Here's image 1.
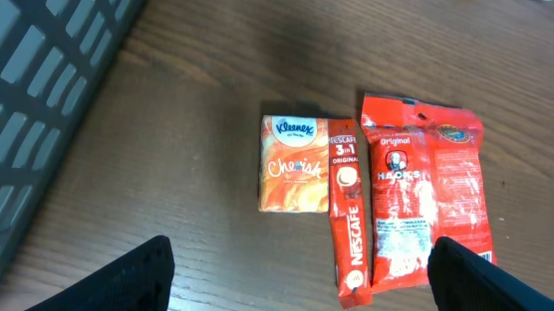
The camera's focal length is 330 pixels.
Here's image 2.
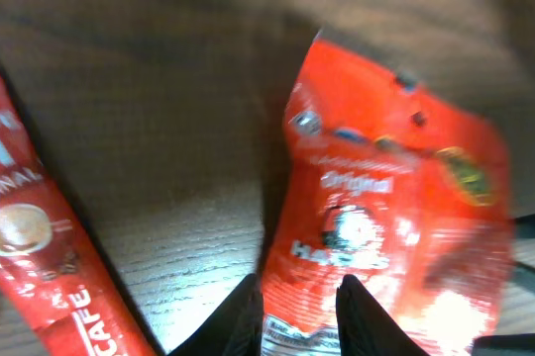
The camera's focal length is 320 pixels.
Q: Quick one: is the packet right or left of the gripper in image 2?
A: right
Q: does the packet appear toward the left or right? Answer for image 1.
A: right
